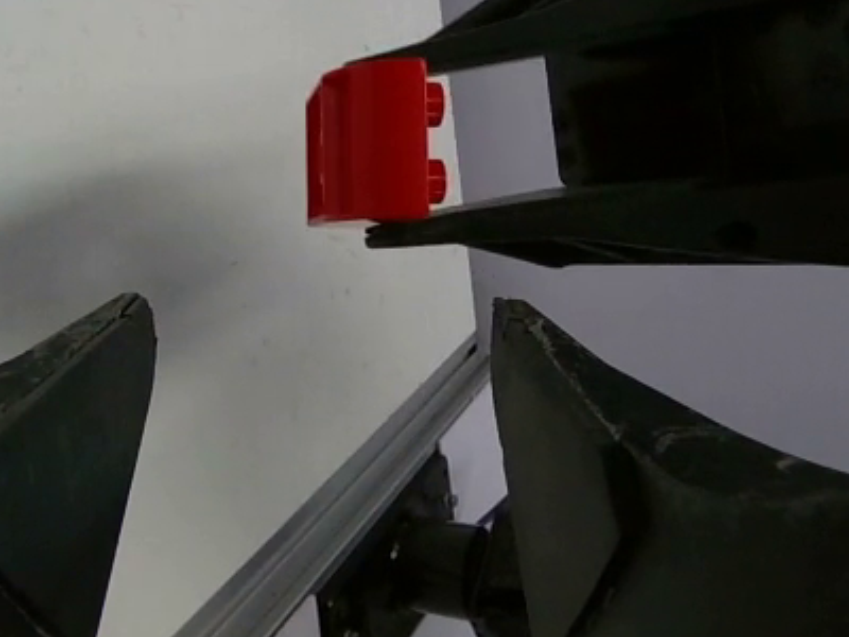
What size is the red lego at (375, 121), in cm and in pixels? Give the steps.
Actual size ≈ 3.2 cm
Edges: (374, 62), (378, 219)
Size in pixels = √((378 - 374)² + (219 - 62)²) = 157 px
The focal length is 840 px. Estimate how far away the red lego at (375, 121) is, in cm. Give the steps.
Distance = focal length × actual size / size in pixels = 840 × 3.2 / 157 = 17.1 cm
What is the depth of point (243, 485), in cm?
44.1
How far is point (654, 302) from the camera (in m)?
0.75
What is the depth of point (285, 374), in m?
0.48
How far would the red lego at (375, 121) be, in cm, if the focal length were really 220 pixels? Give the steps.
Distance = focal length × actual size / size in pixels = 220 × 3.2 / 157 = 4.5 cm
